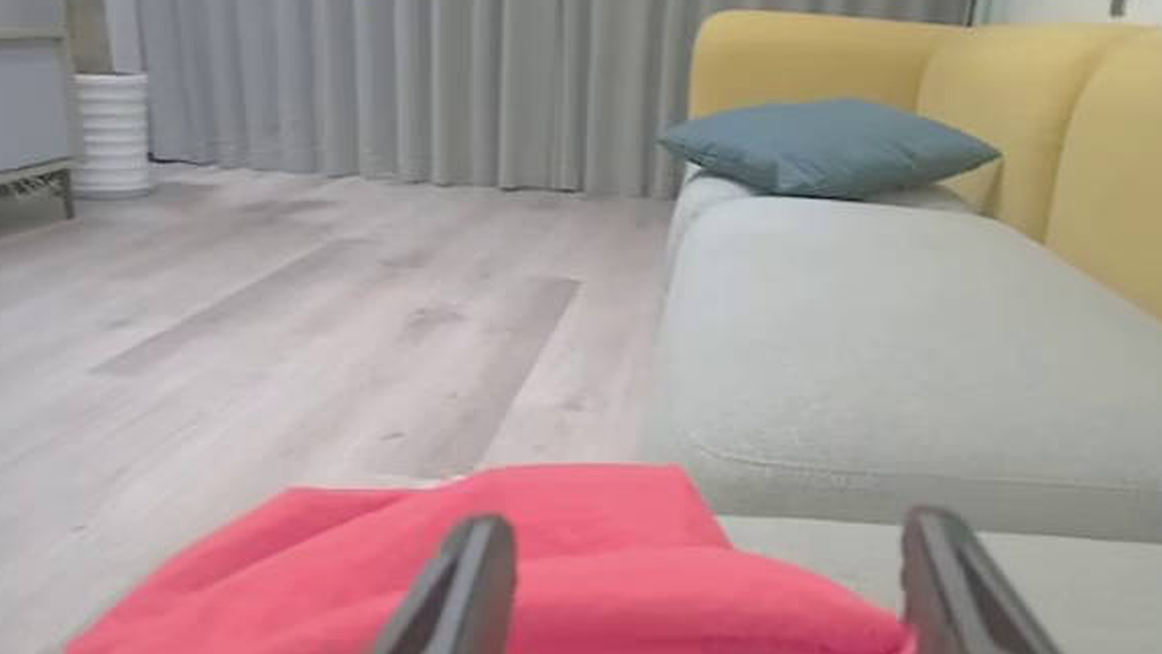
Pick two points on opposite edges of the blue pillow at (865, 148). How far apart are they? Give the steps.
True span: about 62.5 cm
Opposite edges: (667, 148), (996, 148)
Span in the image = 996 - 667 = 329 px
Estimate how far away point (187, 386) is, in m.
1.646
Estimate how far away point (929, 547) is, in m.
0.097
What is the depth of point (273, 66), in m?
3.671
